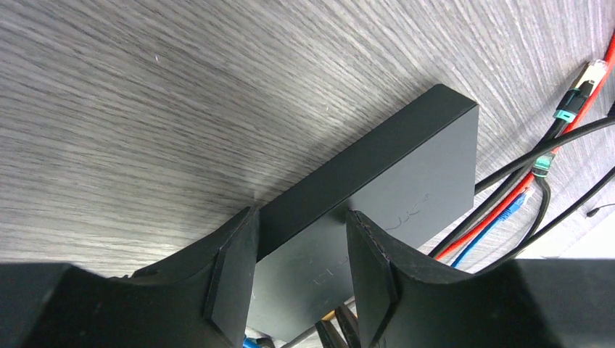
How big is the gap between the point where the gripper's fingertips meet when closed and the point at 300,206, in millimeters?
3

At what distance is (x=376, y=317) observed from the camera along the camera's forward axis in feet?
0.274

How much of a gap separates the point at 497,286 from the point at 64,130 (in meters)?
0.116

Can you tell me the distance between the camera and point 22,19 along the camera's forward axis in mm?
76

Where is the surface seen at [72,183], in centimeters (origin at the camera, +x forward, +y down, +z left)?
(10.6, 0.3, 8.0)

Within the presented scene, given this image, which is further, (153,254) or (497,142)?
(497,142)

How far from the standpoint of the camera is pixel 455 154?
0.528 feet

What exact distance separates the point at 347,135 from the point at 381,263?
8.5 cm

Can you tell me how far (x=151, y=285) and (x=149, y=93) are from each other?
7.4cm

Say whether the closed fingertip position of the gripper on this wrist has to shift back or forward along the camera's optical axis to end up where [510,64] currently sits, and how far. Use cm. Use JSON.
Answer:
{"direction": "forward", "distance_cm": 3.1}

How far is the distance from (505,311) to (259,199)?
12.6 cm

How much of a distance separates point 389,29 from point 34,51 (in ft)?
0.386

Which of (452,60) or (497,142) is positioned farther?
(497,142)

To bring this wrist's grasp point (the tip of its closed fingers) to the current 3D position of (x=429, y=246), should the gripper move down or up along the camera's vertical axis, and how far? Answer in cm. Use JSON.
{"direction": "down", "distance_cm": 5.2}

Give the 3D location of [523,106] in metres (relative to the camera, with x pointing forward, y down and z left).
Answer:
(0.218, -0.048, -0.151)

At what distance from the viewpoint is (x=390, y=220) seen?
17.4 cm

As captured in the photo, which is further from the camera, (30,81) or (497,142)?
(497,142)

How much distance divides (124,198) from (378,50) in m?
0.117

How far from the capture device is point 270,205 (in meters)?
0.156

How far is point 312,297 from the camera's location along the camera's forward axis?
0.192 metres

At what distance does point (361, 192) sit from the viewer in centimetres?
14.6

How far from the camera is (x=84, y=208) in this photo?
113 millimetres

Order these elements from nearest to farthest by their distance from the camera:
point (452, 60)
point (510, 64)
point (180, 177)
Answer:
1. point (180, 177)
2. point (452, 60)
3. point (510, 64)

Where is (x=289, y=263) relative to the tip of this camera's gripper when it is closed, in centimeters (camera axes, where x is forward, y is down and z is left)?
(0.6, 2.6, 0.6)

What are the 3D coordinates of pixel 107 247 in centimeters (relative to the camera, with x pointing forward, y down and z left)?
(12.9, 3.0, 8.3)

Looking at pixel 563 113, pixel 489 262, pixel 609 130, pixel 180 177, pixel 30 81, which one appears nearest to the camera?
pixel 30 81

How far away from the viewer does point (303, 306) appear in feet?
0.641
